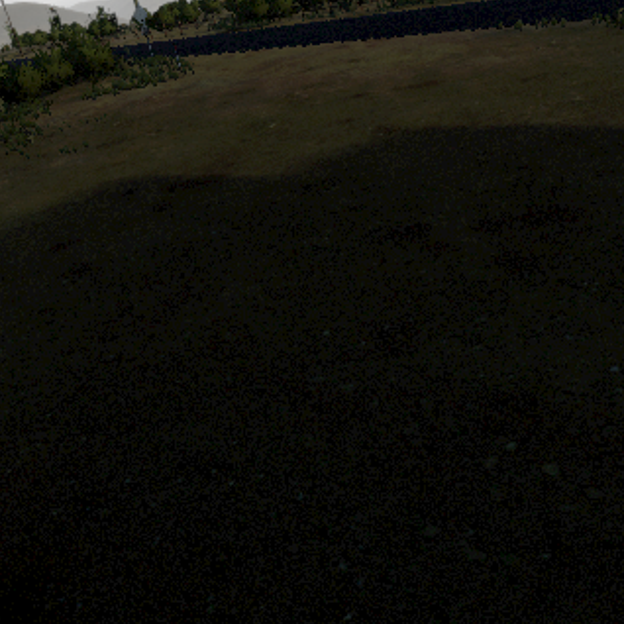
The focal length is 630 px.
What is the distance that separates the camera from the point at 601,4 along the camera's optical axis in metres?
22.4

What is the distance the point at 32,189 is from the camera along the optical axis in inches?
614

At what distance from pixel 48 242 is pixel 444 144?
23.6ft

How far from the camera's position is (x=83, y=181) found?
1527 centimetres

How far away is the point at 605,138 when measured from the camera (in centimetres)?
1041

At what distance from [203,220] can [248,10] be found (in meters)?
40.1

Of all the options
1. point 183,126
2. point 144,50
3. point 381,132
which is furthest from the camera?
point 144,50

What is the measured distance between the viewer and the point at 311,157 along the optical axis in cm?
1279

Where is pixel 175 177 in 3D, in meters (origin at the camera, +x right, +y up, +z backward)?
(-2.81, 2.68, -13.71)

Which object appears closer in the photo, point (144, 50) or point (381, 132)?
point (381, 132)

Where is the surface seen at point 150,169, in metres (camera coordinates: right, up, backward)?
(-3.61, 3.07, -14.87)

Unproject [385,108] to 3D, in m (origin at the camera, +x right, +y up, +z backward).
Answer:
(1.71, 4.53, -15.41)

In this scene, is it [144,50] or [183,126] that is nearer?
[183,126]

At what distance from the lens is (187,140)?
669 inches

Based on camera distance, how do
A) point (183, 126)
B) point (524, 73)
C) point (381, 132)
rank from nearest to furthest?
point (381, 132) < point (524, 73) < point (183, 126)

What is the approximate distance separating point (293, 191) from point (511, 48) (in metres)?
10.9

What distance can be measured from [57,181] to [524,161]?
35.9 ft

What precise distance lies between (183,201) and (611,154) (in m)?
7.16

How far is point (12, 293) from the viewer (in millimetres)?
9241

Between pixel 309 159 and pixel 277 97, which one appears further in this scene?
pixel 277 97

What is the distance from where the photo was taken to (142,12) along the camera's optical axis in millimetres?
33623

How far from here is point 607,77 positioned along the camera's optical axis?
1392cm

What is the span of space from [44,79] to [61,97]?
101cm
